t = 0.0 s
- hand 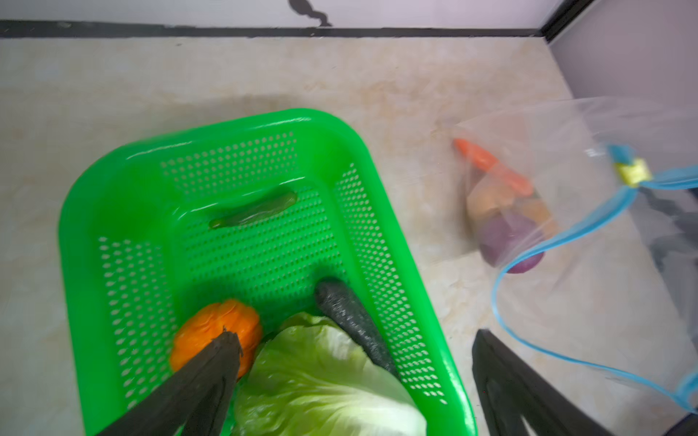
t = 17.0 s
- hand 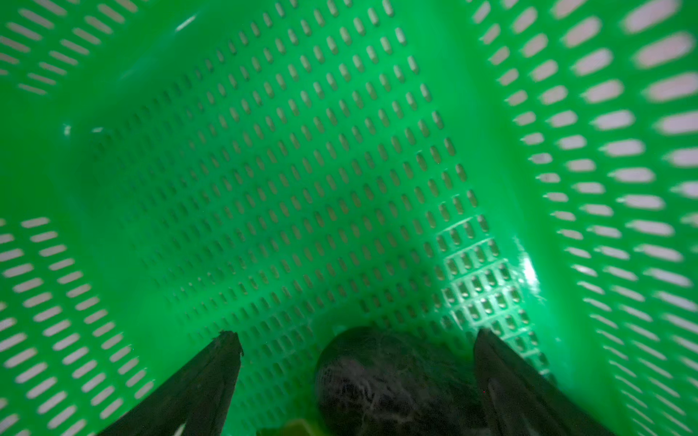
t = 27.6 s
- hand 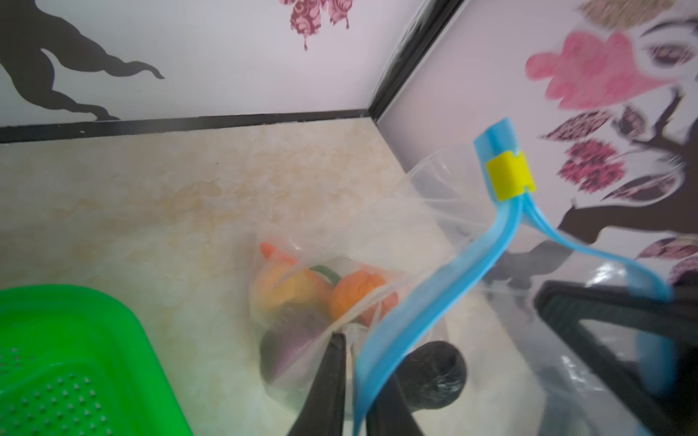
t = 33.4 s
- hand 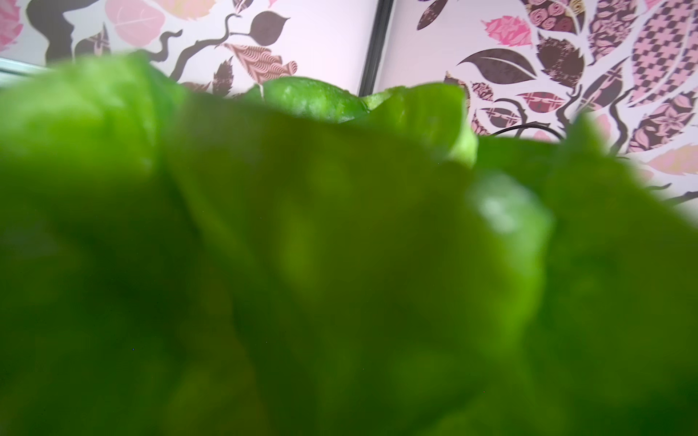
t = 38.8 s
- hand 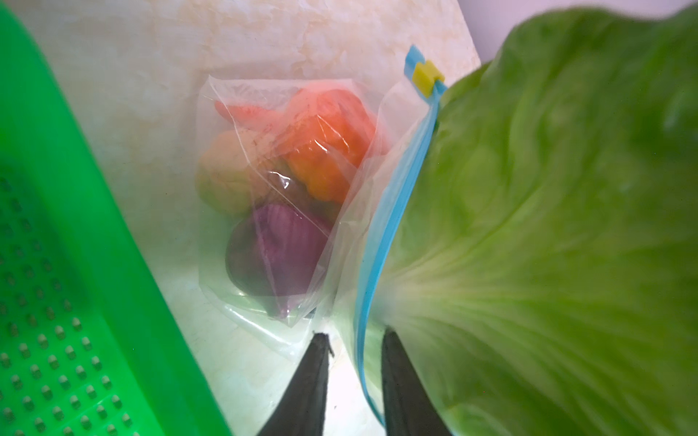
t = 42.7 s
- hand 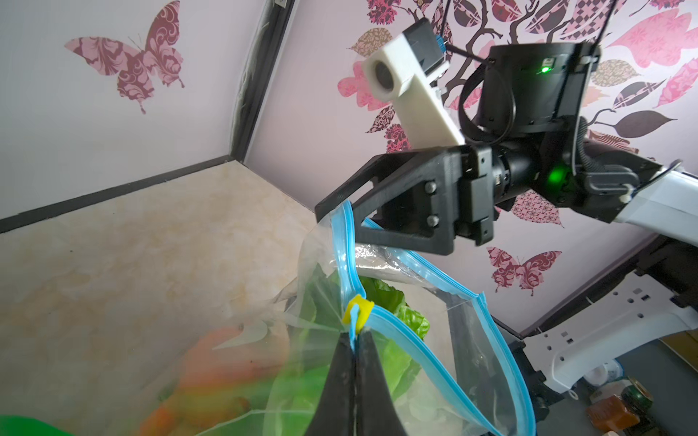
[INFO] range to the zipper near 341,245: 12.8 centimetres
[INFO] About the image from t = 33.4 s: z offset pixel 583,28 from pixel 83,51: 13.0 centimetres
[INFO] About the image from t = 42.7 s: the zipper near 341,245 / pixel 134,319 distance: 33.6 centimetres
